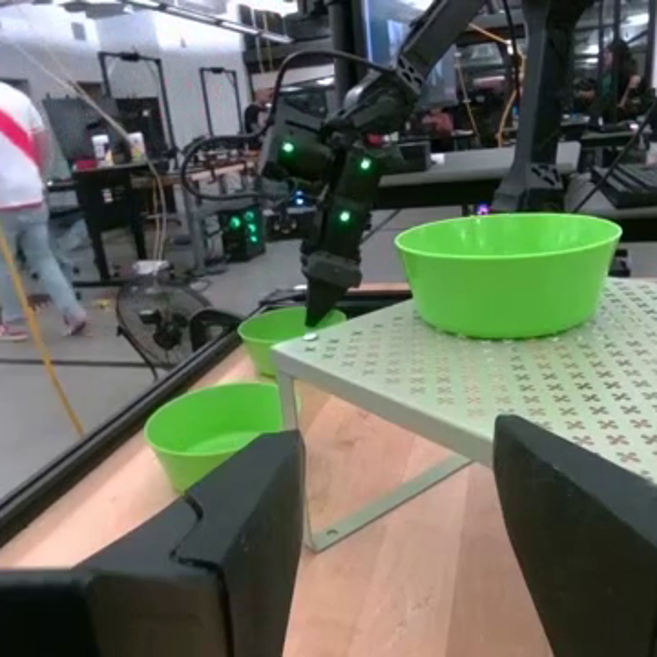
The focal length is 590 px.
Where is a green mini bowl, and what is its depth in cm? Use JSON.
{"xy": [274, 327], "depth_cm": 66.9}
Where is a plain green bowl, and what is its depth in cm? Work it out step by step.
Location: (506, 271)
Edge pixels: (407, 276), (606, 276)
Size in pixels = 606 - 407 = 199 px
True size: about 10.0 cm
Depth = focal length * true size / size in pixels = 590 * 10.0 / 199 = 29.6 cm
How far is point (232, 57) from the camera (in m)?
5.113
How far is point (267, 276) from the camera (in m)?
4.185
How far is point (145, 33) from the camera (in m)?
4.830
